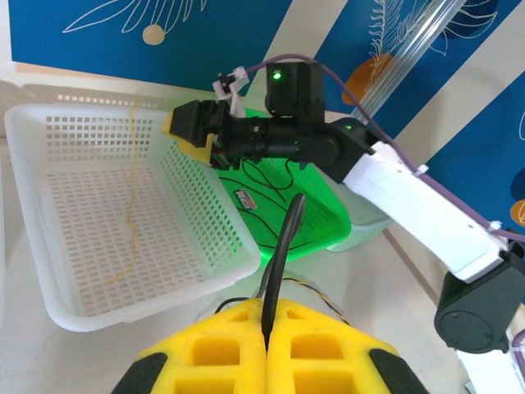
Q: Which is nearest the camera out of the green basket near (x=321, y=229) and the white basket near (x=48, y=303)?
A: The nearer one is the white basket.
